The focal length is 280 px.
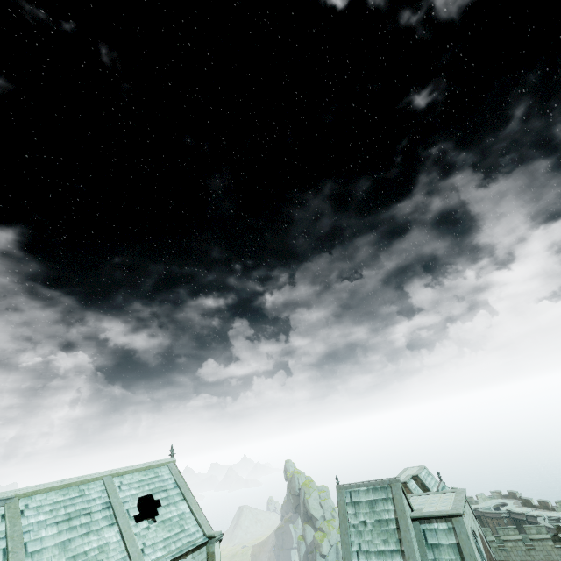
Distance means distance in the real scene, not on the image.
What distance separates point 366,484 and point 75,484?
22358 mm

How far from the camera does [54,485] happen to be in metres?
19.6

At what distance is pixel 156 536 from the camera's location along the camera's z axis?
20188 mm

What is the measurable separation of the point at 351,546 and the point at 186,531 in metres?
12.7

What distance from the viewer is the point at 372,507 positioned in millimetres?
22125

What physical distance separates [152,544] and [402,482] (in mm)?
32759

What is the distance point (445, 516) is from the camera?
20.2m

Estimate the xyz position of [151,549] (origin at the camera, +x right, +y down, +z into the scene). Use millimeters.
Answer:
(-8851, 18393, 19203)

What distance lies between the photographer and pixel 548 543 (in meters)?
31.5

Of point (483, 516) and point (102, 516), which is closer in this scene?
point (102, 516)

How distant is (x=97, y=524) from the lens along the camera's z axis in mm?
18922

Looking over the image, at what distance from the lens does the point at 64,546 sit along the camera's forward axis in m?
17.0

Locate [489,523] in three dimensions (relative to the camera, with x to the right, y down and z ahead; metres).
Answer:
(43.79, 50.95, 58.75)

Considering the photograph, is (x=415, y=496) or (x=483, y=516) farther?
(x=483, y=516)

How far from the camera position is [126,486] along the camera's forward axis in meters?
22.5

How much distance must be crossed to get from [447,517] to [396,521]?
11.6 feet

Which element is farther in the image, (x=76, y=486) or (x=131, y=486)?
(x=131, y=486)

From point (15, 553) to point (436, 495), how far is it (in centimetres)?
3008

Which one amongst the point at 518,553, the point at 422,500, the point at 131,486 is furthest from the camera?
the point at 518,553

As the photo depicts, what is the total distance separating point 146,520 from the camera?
75.6ft

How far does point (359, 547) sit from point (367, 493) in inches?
134

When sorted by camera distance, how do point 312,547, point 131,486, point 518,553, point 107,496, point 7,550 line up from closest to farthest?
point 7,550 → point 107,496 → point 131,486 → point 518,553 → point 312,547

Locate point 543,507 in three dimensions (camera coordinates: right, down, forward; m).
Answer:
(50.80, 43.87, 54.09)
